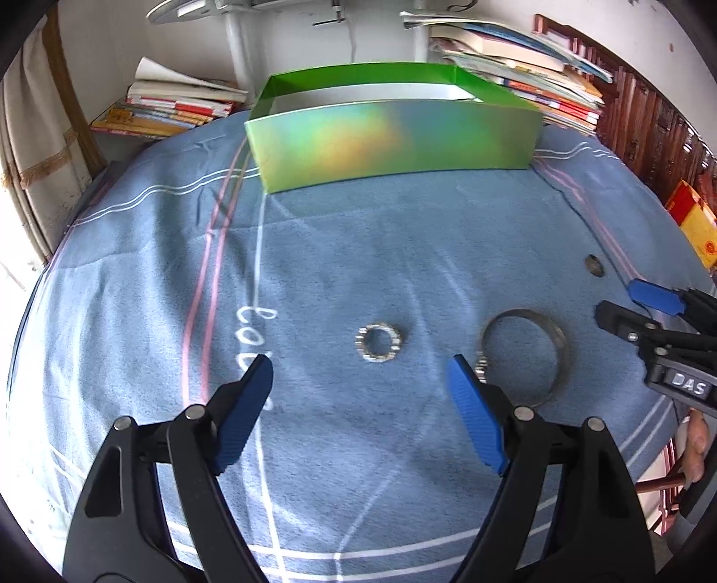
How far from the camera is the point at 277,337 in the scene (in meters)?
0.15

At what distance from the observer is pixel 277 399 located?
0.13 metres

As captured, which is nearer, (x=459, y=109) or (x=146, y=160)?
(x=459, y=109)

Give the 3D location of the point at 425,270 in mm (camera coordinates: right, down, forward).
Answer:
(43, -9, 171)

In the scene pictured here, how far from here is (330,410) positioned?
0.407 feet

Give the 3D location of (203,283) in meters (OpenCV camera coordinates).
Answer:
(-0.109, -0.001, 0.172)

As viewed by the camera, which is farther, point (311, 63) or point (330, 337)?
point (311, 63)

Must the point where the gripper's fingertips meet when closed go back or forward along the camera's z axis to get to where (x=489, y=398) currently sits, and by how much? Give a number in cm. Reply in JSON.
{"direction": "back", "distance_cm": 5.1}

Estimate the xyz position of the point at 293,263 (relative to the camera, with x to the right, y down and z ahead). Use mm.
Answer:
(-43, -14, 179)

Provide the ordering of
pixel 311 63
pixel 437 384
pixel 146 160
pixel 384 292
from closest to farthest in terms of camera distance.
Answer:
1. pixel 437 384
2. pixel 384 292
3. pixel 146 160
4. pixel 311 63

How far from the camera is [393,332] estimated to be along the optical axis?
0.14 meters

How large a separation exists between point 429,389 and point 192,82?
0.52 metres

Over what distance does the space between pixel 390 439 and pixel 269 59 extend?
2.113 ft

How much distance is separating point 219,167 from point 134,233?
123 mm

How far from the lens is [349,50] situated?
1.374 ft

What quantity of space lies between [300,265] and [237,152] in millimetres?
210

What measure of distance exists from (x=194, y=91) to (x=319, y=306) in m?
0.45

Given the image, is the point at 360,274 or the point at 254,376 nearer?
the point at 254,376

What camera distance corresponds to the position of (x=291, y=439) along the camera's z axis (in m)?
0.12

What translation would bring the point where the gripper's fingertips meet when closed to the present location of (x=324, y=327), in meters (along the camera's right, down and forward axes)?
(-0.018, -0.011, 0.021)

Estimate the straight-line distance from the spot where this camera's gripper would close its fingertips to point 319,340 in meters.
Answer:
0.03

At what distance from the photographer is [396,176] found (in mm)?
234

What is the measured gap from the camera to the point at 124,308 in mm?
164

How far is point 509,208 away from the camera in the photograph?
205 mm

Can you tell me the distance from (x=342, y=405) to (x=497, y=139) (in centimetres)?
25.5

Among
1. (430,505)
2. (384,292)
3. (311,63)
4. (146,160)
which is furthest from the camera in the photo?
(311,63)

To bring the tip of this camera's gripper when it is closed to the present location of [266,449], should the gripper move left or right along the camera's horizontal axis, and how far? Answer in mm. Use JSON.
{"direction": "left", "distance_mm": 44}
